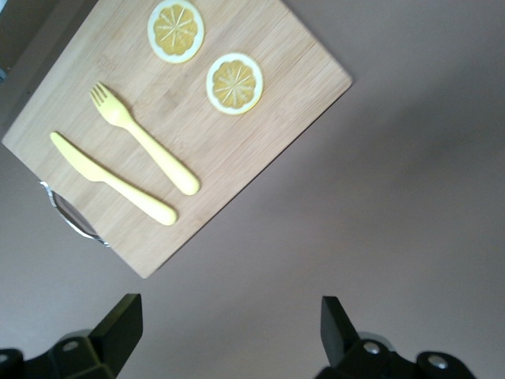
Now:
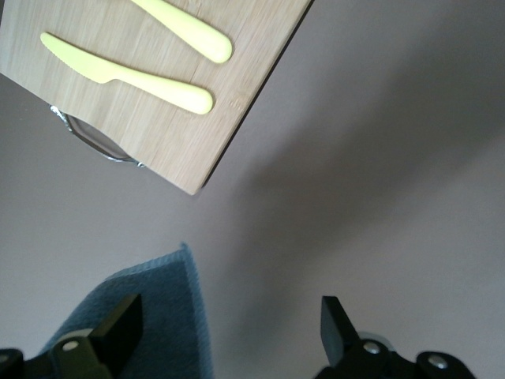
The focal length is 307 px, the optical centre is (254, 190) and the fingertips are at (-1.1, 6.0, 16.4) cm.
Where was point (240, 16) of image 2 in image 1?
[210, 167]
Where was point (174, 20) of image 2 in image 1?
[160, 157]
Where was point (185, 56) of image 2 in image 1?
[163, 180]
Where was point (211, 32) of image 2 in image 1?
[185, 173]
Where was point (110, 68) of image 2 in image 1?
[101, 172]
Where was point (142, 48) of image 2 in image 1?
[131, 165]
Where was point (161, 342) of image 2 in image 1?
out of view
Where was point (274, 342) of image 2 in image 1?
out of view
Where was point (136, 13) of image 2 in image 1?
[132, 142]
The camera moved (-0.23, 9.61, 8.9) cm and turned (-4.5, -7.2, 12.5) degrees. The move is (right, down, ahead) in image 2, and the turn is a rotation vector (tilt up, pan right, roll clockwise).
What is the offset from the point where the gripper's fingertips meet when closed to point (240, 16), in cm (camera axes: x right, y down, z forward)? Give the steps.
In image 1: (210, 167)
Lens distortion: small
Corrected for the turn = (210, 167) rotated by (4.5, 7.2, -12.5) degrees = (242, 149)
Parallax in y = 149 − 16 = 133 px
Pixels from centre = 149 − 190 = -41 px
Depth = (focal length × move down − pixels from centre × move ahead) / parallax = (307 × 9.61 − (-41) × 8.9) / 133 = (2950.27 − (-364.9)) / 133 = 3315.17 / 133 = 24.9 cm
Right of the camera ≈ -1.2 cm
Down from the camera ≈ -14.3 cm
Offset = (right, down, depth) − fingertips = (-1.2, -14.3, 24.9) − (-1.1, 6.0, 16.4) = (-0.1, -20.3, 8.5) cm
Between the fingers? no
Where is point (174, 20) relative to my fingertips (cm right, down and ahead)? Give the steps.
In image 1: (160, 157)
Lens distortion: small
Corrected for the turn = (160, 157) rotated by (4.5, 7.2, -12.5) degrees = (193, 151)
Parallax in y = 151 − 20 = 131 px
Pixels from centre = 151 − 190 = -39 px
Depth = (focal length × move down − pixels from centre × move ahead) / parallax = (307 × 9.61 − (-39) × 8.9) / 131 = (2950.27 − (-347.1)) / 131 = 3297.37 / 131 = 25.2 cm
Right of the camera = (x − centre x) × depth / focal length = (174 − 254) × 25.2 / 307 = -6.6 cm
Down from the camera = (y − centre y) × depth / focal length = (20 − 190) × 25.2 / 307 = -14.0 cm
Offset = (right, down, depth) − fingertips = (-6.6, -14.0, 25.2) − (-1.1, 6.0, 16.4) = (-5.5, -20.0, 8.8) cm
Between the fingers? no
